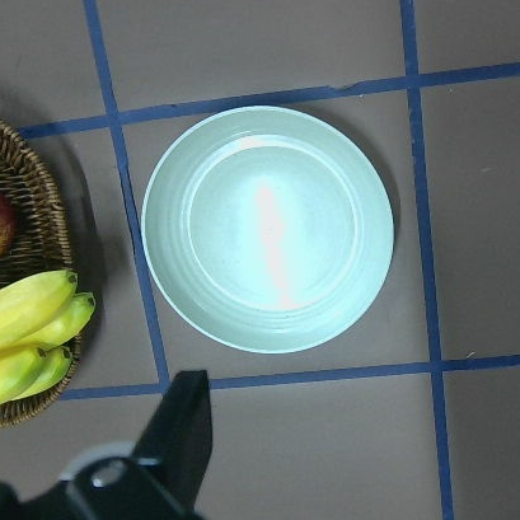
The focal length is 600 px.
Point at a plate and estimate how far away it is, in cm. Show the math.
Position in the image: (267, 221)
Endpoints: (141, 230), (392, 230)
Apparent size = 392 - 141 = 251 px
Actual size ≈ 19.7 cm
Depth = focal length * actual size / apparent size = 600 * 19.7 / 251 = 47.1 cm
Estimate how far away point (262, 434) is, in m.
0.533
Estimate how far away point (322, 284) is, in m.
0.487
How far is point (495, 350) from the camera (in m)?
0.500
